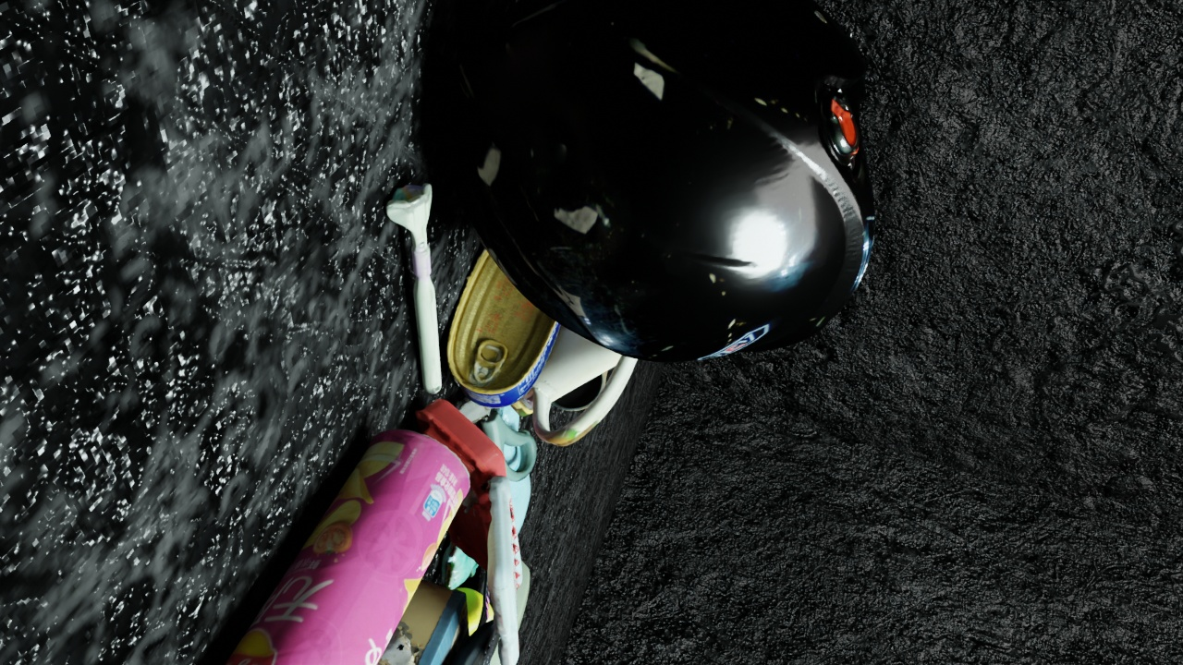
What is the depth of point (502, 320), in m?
0.621
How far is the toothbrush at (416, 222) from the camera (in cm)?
53.2
